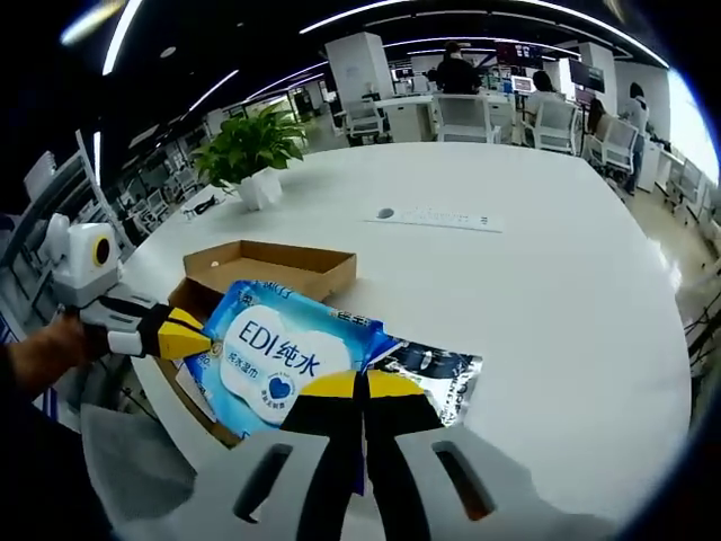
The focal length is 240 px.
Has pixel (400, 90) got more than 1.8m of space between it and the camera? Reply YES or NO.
YES
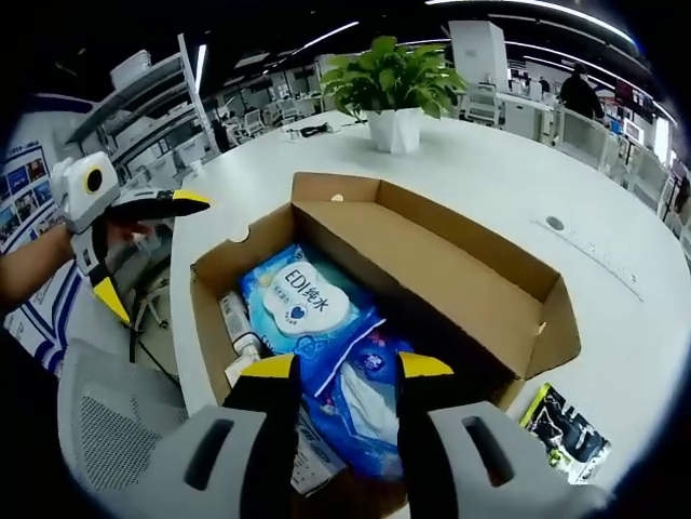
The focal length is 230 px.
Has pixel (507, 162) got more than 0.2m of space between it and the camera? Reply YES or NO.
YES
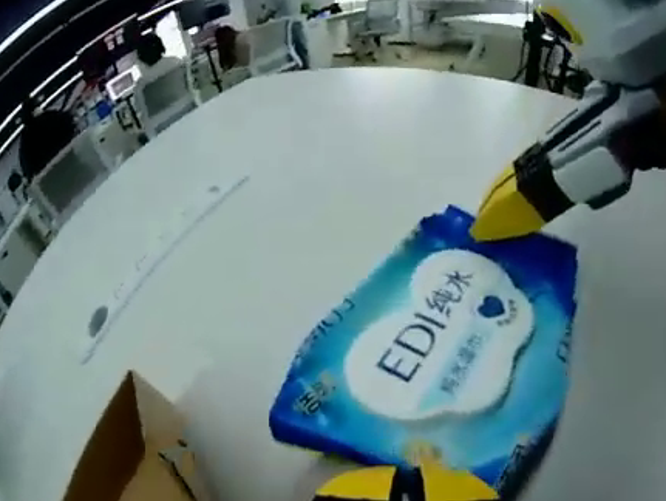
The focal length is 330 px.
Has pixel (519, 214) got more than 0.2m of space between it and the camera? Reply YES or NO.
NO
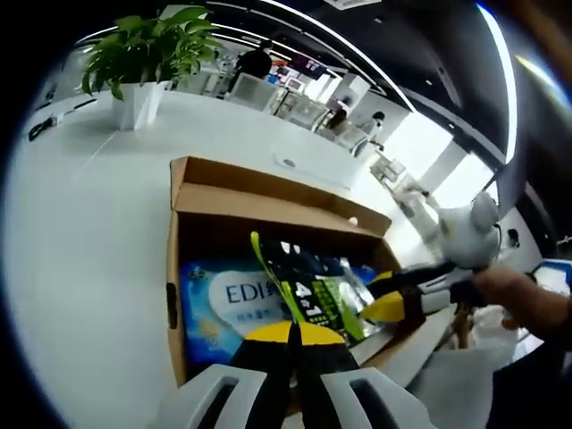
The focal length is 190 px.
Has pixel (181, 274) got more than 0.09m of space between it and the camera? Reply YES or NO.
YES
